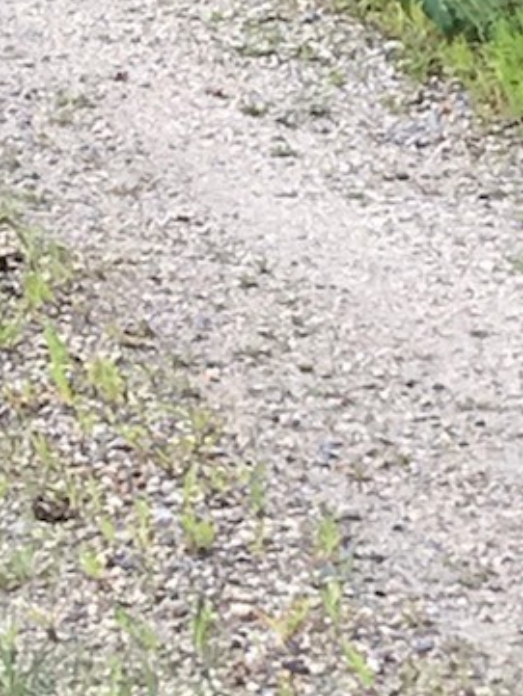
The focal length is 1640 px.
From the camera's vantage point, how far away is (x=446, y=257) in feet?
17.2

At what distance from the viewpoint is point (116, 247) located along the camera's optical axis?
208 inches

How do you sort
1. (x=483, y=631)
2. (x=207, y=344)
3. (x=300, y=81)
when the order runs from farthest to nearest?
(x=300, y=81) → (x=207, y=344) → (x=483, y=631)

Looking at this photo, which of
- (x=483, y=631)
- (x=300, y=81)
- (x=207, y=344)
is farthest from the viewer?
(x=300, y=81)

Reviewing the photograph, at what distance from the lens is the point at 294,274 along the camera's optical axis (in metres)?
5.15

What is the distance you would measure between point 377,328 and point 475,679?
4.99 feet

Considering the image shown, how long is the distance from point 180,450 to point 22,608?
722 mm

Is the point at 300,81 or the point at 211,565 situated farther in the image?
the point at 300,81

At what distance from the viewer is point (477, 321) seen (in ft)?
16.1

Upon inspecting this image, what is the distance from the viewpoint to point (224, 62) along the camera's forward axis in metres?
6.58

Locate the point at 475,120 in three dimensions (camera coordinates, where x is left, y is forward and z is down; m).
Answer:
(-0.79, 6.05, -0.84)

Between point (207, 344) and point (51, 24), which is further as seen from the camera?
point (51, 24)

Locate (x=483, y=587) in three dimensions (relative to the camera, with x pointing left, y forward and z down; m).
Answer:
(-0.51, 3.84, 0.55)

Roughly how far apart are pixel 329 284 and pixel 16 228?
3.44 ft

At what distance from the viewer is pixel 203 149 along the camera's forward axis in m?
5.93

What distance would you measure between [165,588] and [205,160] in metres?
2.37

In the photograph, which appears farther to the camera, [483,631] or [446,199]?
[446,199]

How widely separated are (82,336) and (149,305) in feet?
0.90

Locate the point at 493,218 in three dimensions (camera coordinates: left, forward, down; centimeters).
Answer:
(-76, 545, -43)

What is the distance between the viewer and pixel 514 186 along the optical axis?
563 cm

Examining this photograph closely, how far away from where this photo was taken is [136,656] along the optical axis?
362 cm

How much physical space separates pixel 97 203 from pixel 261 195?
56 cm

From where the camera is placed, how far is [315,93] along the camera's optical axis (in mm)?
6313
